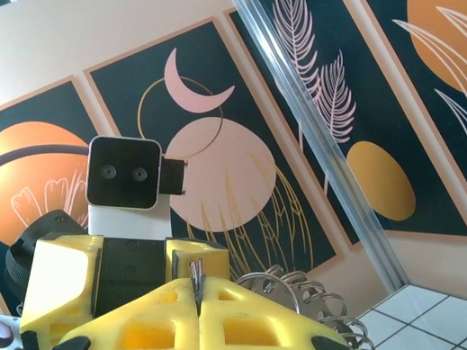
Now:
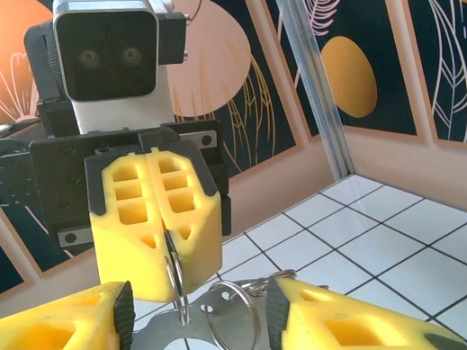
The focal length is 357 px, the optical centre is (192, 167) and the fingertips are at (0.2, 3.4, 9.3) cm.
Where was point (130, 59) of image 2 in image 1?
[139, 178]
